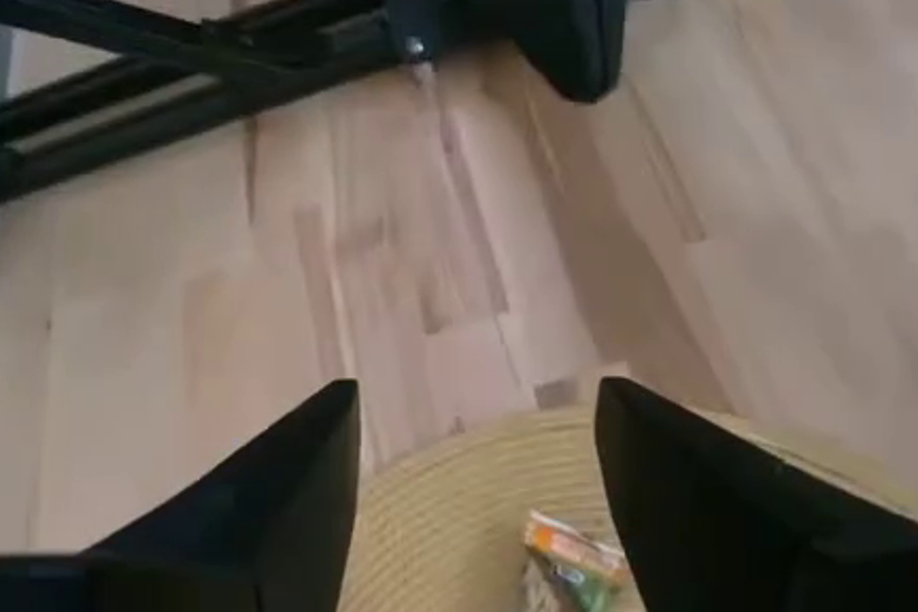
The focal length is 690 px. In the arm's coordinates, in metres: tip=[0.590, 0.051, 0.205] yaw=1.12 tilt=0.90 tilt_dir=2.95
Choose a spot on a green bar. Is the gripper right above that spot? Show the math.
Green bar: pixel (557, 581)
Spot straight below the gripper: (589, 566)
Offset right in the picture ≈ -0.013 m
Offset up in the picture ≈ -0.005 m
Picture right, in the arm's axes = (cos(yaw), sin(yaw)) = (cos(1.12), sin(1.12)) = (0.436, 0.900)
Picture up, in the arm's axes = (-sin(yaw), cos(yaw)) = (-0.900, 0.436)
Move = offset right × picture right + offset up × picture up = -0.013 × (0.436, 0.900) + (-0.005) × (-0.900, 0.436) = (-0.001, -0.014) m
Target = tip + move = (0.590, 0.051) + (-0.001, -0.014) = (0.589, 0.037) m
Distance to move = √((-0.001)² + (-0.014)²) = 0.014 m
Lined up (within 0.02 m)? 0.014 < 0.02, so yes
